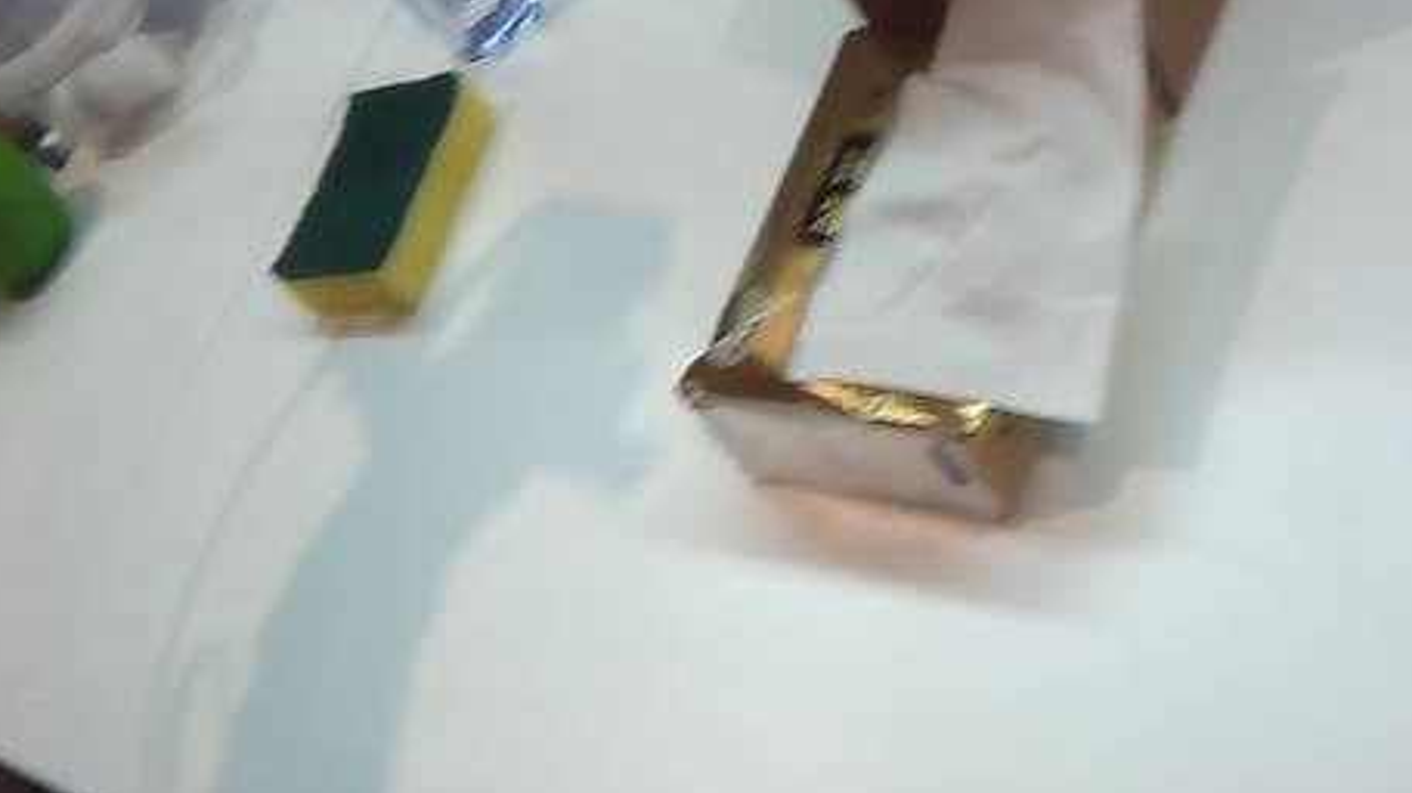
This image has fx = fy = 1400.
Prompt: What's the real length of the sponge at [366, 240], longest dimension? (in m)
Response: 0.122 m or so.

